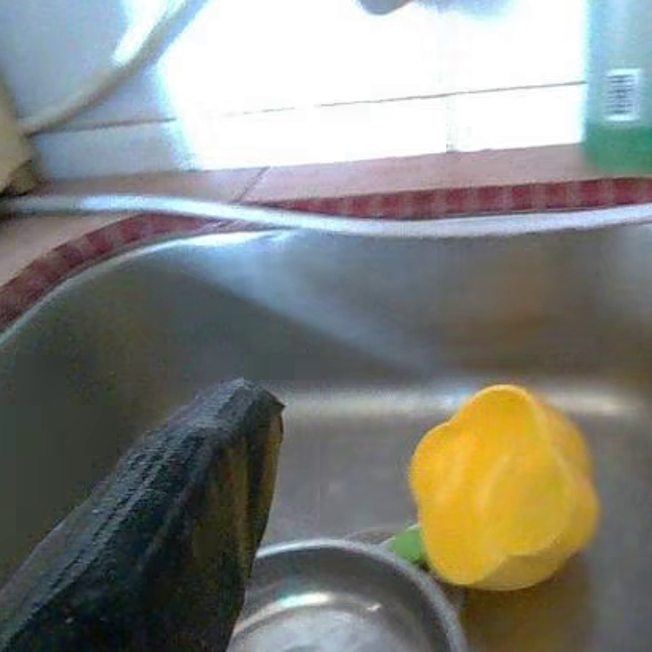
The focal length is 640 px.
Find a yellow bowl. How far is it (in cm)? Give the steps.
Pixel: (502, 486)
Endpoints: (484, 389), (522, 589)
Apparent size = sqrt((522 - 484)^2 + (589 - 389)^2) = 204 px
True size: about 10.3 cm
Distance = focal length * true size / apparent size = 640 * 10.3 / 204 = 32.3 cm
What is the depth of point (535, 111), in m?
0.413
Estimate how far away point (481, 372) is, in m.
0.426
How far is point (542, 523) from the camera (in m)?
0.307
